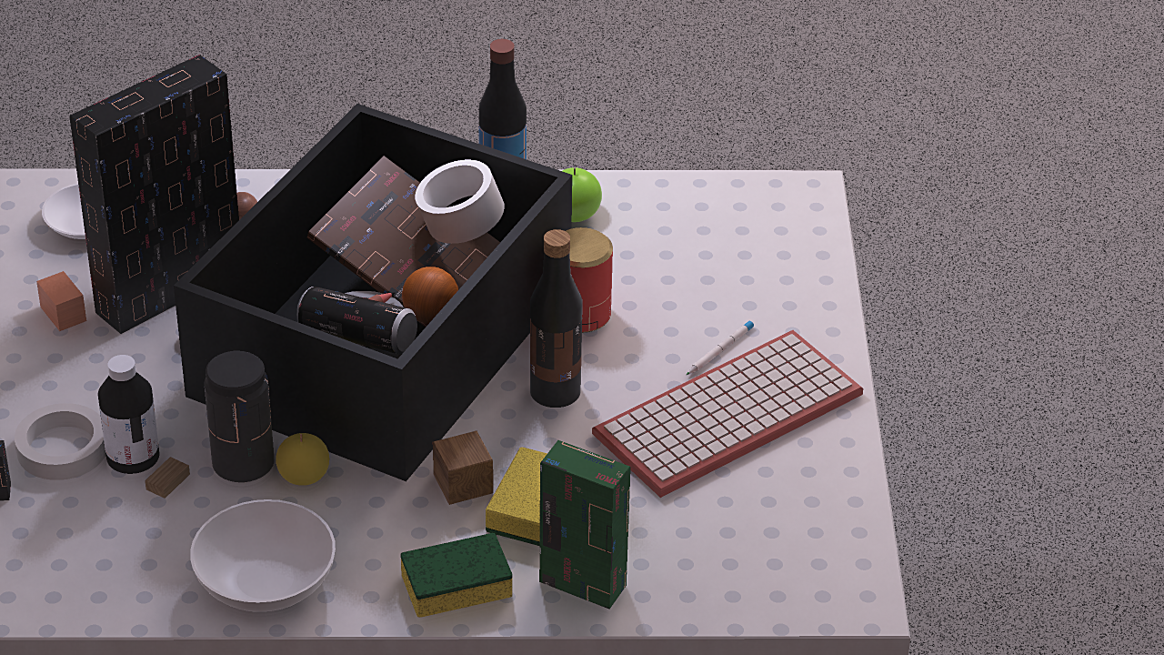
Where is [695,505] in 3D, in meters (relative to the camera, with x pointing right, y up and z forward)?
(0.128, -0.200, 3.079)

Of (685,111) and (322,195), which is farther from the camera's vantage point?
(685,111)

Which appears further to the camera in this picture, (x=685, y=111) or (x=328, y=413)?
(x=685, y=111)

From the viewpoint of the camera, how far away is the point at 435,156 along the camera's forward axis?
333.6 centimetres

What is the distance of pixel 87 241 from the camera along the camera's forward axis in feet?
10.629

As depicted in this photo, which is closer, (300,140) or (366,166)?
(366,166)

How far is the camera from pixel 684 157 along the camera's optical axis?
4.762 meters

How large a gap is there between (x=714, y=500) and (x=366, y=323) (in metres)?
0.440

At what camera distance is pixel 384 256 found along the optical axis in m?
3.244

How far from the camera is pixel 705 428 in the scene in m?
3.155

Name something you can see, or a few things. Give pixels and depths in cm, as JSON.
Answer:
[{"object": "ball", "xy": [427, 292], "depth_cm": 315.9}, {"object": "box", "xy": [154, 186], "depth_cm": 320.0}]

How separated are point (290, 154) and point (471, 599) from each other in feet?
6.374

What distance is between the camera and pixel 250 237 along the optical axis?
3197 mm

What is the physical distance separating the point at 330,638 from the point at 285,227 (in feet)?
1.896

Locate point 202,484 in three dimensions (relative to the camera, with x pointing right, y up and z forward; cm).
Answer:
(-43.0, -17.8, 309.3)

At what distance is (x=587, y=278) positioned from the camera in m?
3.243

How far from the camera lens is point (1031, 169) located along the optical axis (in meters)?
4.751

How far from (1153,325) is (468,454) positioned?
68.62 inches
